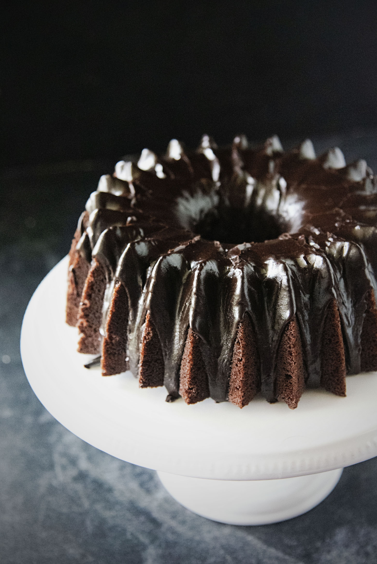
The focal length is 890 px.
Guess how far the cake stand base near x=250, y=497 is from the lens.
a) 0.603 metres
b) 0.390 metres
a) 0.603 metres
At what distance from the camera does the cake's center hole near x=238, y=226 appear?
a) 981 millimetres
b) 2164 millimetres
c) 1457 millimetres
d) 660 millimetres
d) 660 millimetres
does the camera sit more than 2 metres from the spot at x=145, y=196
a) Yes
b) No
b) No
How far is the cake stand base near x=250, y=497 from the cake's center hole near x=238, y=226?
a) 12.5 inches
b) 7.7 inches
b) 7.7 inches
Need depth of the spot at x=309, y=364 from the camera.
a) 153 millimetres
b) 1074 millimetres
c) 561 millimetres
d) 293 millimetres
c) 561 millimetres
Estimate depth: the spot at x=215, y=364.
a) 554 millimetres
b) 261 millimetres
a) 554 millimetres
